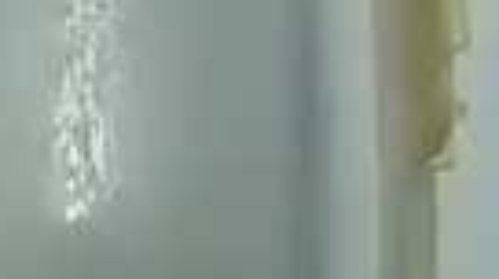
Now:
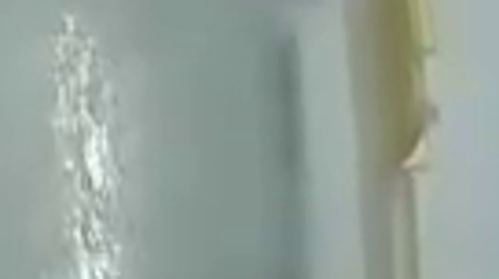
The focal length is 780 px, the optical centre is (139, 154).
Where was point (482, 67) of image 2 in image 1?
out of view
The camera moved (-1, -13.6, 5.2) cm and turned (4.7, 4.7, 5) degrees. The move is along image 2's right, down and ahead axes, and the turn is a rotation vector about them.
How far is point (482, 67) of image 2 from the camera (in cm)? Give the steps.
In image 1: out of view, so can't triangulate
Depth by eye ≈ 24.2 cm
